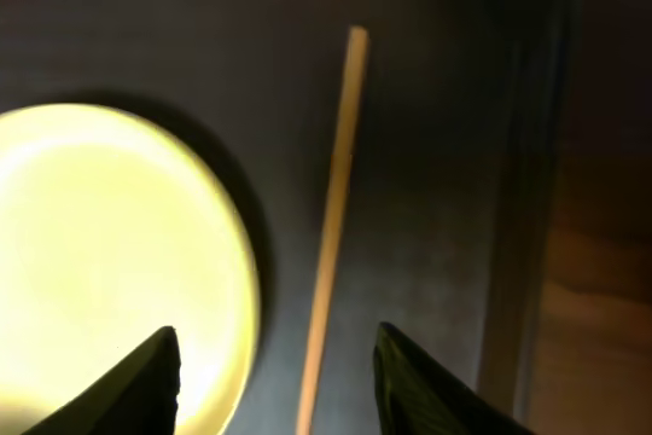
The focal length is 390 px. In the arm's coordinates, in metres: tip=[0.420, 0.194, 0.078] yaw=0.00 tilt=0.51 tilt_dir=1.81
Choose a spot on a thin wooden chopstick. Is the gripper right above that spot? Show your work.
Thin wooden chopstick: at (332, 218)
Where the gripper would land: (292, 306)
Gap right in the picture ~ 0.017 m
Gap up in the picture ~ 0.039 m
Picture right, in the arm's axes = (cos(yaw), sin(yaw)) = (cos(0.00), sin(0.00)) = (1.000, 0.000)
Picture up, in the arm's axes = (-sin(yaw), cos(yaw)) = (0.000, 1.000)
Move = gap right * picture right + gap up * picture up = 0.017 * (1.000, 0.000) + 0.039 * (0.000, 1.000) = (0.017, 0.039) m
Goal = tip + move = (0.420, 0.194) + (0.017, 0.039) = (0.437, 0.233) m
Length of the move = sqrt(0.017**2 + 0.039**2) = 0.043 m
Lined up (within 0.02 m)? 0.043 >= 0.02, so no
